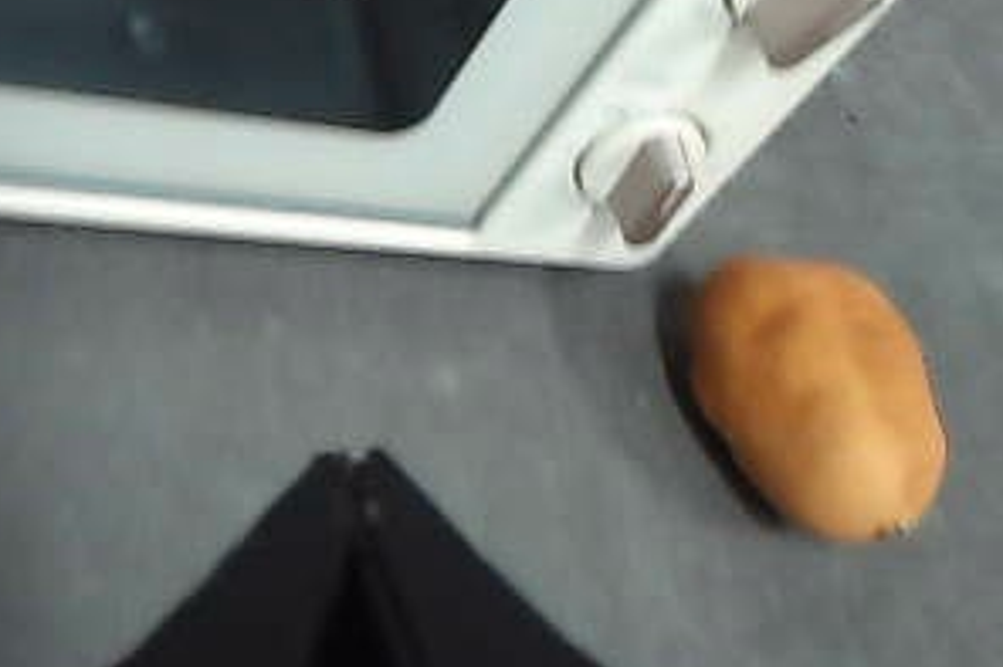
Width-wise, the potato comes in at six centimetres.
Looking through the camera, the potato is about forty-five centimetres away.
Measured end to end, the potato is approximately nine centimetres.
